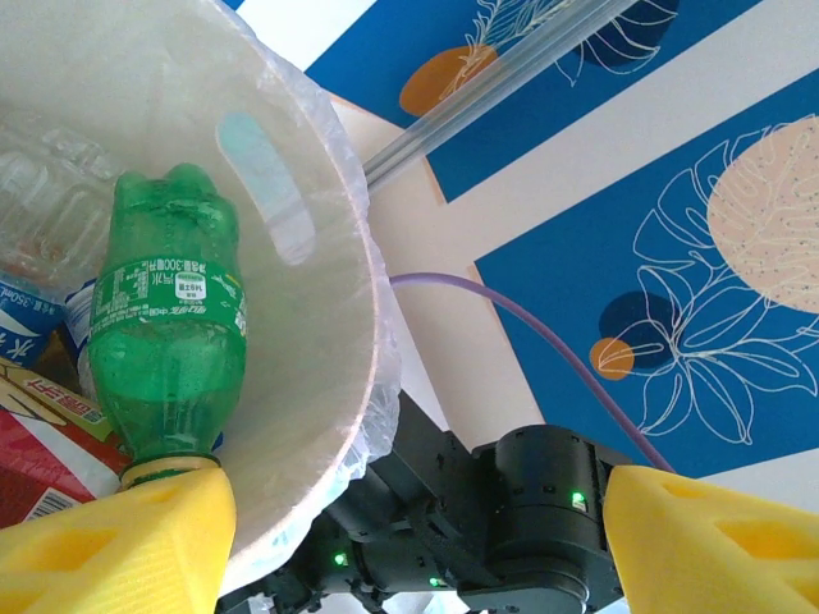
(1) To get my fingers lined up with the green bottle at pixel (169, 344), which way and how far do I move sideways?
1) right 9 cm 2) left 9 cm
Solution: 2)
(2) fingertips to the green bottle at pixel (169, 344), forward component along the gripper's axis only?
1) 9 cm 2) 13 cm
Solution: 1)
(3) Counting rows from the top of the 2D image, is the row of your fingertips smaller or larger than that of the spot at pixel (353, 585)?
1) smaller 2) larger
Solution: 1)
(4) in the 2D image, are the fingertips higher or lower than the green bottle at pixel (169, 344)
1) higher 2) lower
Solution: 2)
